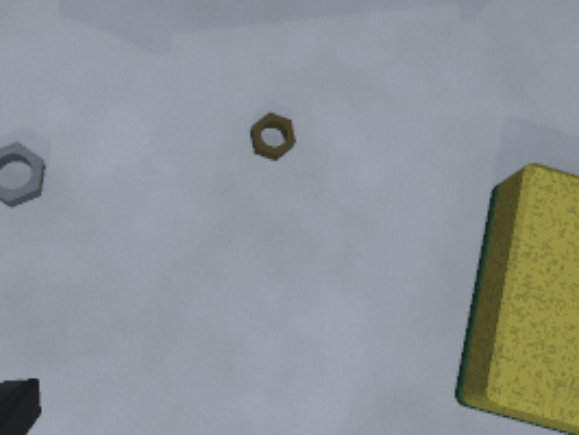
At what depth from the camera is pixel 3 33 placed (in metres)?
0.285

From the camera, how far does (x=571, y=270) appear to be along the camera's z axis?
267 mm

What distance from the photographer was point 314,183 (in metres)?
0.291

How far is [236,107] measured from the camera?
0.293 m

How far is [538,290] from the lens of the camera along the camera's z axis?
0.866ft

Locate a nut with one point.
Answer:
[277, 125]

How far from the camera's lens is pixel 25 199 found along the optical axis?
0.890 feet
